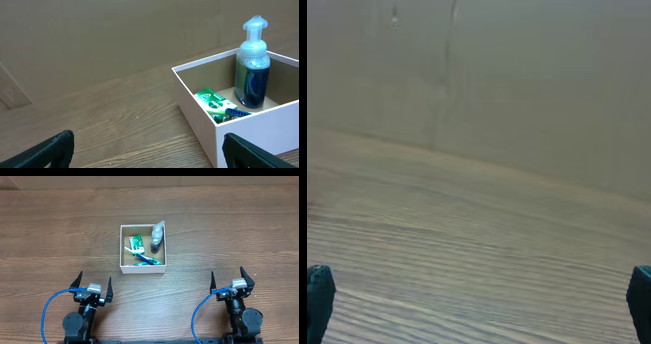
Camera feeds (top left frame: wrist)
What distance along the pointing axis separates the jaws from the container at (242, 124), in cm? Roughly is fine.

7

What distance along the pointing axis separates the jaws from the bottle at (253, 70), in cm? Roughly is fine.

18

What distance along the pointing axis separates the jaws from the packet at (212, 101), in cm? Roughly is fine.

20

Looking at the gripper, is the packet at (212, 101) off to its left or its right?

right

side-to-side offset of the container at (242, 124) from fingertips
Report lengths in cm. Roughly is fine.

11 right

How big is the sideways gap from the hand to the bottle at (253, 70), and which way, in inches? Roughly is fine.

7 right

